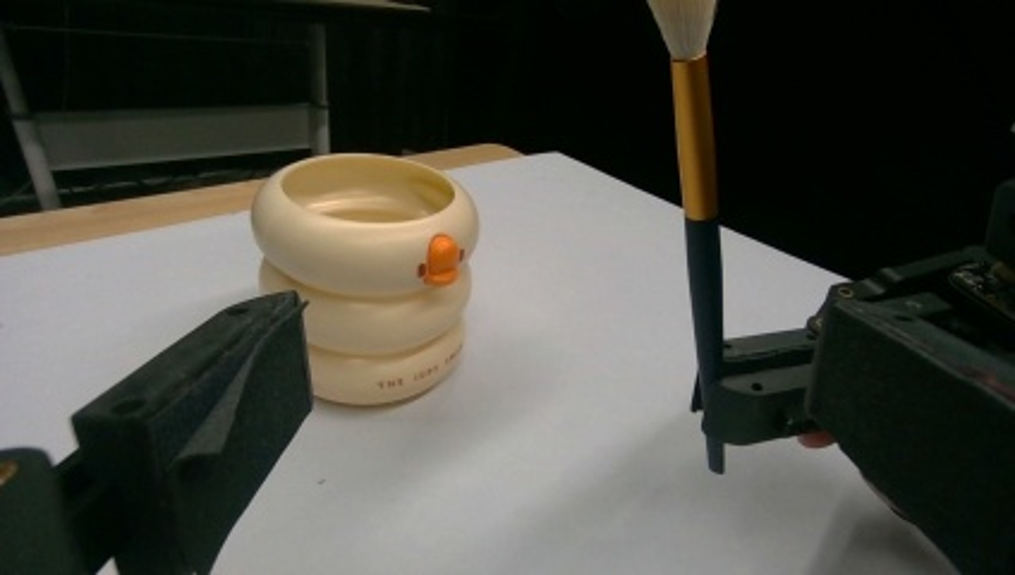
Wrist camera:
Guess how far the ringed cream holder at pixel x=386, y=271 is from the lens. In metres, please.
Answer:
Approx. 0.212 m
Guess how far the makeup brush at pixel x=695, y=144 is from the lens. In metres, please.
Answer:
Approx. 0.108 m
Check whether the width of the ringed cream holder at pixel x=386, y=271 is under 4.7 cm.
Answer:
No
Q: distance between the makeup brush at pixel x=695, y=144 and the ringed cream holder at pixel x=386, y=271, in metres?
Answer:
Approx. 0.138 m
